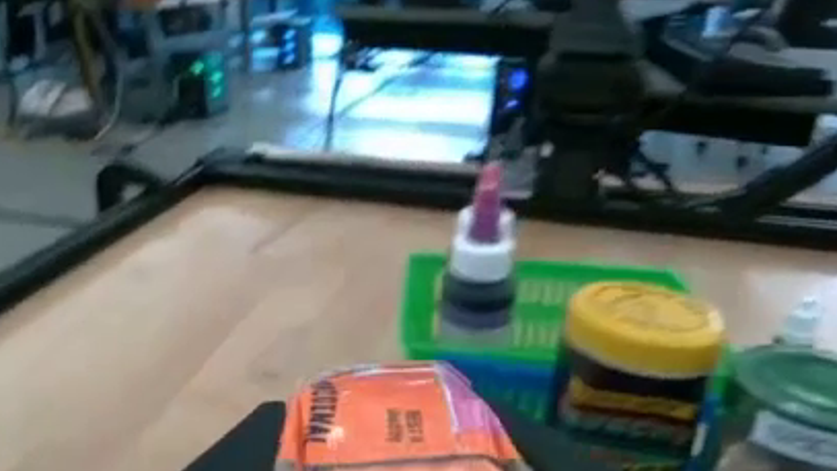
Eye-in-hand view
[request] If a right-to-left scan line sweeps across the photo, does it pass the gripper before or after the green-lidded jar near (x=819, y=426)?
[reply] after
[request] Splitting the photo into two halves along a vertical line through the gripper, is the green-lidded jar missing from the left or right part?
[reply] left
